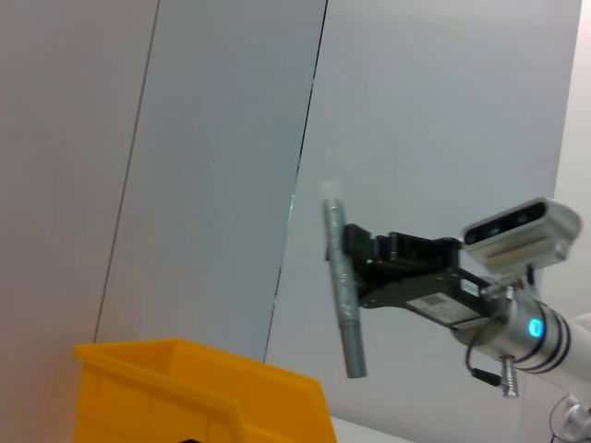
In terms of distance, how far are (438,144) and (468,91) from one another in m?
0.093

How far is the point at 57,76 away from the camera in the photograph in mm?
506

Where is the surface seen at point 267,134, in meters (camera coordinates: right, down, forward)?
(-0.034, -0.137, 0.858)

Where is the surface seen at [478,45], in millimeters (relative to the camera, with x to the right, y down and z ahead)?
(297, -280, 889)

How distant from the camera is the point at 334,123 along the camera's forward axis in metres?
0.959

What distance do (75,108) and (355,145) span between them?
51.8cm

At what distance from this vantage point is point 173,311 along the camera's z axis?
27.70 inches

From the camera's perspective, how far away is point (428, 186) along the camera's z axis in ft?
2.925

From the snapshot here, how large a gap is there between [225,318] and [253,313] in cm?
8.4

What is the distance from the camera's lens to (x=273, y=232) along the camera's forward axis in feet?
3.028

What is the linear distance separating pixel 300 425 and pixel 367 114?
1.849ft

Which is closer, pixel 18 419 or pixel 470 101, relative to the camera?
pixel 18 419

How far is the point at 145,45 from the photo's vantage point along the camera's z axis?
59.9cm

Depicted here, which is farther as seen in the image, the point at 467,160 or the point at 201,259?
the point at 467,160

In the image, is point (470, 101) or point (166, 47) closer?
point (166, 47)

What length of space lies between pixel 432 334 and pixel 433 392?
86 mm

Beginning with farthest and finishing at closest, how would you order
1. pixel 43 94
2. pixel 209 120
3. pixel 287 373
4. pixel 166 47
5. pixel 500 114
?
pixel 500 114 > pixel 209 120 > pixel 166 47 > pixel 287 373 > pixel 43 94

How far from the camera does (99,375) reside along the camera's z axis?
1.643 feet

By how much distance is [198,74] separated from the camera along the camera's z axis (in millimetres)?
685

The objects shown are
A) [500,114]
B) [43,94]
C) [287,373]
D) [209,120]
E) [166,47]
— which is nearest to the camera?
[43,94]

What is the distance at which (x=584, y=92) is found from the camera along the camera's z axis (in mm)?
1956

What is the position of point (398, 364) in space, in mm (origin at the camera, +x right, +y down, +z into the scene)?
(169, 218, 876)

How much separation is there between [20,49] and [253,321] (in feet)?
1.815
